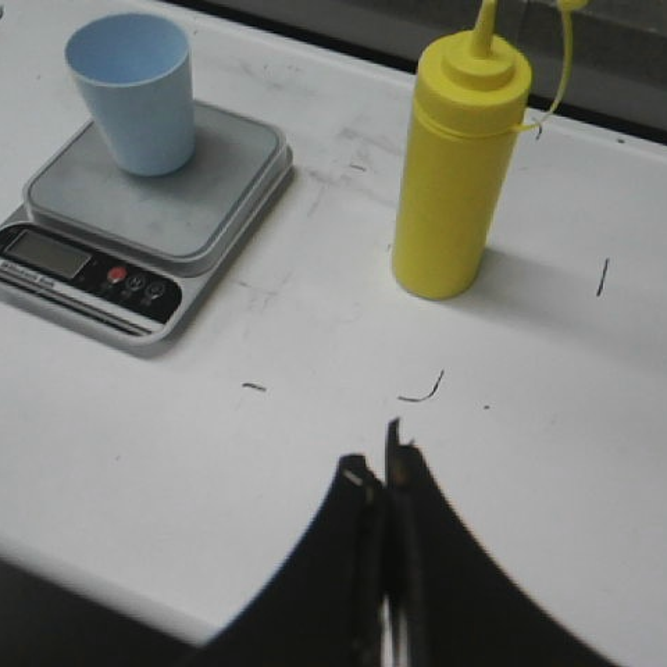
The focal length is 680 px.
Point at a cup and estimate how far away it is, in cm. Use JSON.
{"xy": [128, 61], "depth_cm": 45.7}
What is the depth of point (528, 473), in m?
0.41
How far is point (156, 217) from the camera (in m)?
0.46
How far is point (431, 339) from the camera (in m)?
0.46
